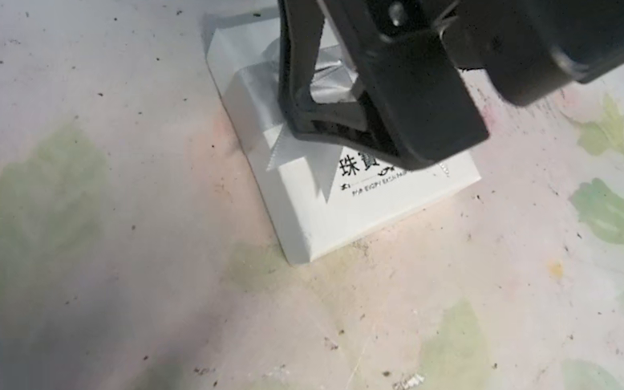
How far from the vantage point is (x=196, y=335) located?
6.34 inches

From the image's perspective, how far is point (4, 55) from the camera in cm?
16.3

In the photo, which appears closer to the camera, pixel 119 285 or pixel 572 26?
pixel 572 26

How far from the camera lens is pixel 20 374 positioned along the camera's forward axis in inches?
5.75

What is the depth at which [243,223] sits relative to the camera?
0.568 ft

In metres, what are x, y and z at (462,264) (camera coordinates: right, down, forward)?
(0.056, 0.024, 0.196)

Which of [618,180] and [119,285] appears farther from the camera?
[618,180]

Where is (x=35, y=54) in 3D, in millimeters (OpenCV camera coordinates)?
(-79, -39, 166)

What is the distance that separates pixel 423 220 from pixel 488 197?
1.28 inches

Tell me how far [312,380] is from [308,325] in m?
0.015

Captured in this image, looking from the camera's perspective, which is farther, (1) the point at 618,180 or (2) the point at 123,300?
(1) the point at 618,180

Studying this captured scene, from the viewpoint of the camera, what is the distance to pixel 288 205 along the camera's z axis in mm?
164

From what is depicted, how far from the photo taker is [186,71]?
17.9 centimetres

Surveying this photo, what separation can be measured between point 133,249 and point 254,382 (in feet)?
0.163

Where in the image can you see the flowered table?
(35,352)

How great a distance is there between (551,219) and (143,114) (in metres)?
0.161

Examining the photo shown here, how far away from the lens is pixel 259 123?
16.5 cm

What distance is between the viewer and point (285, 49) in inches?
5.62
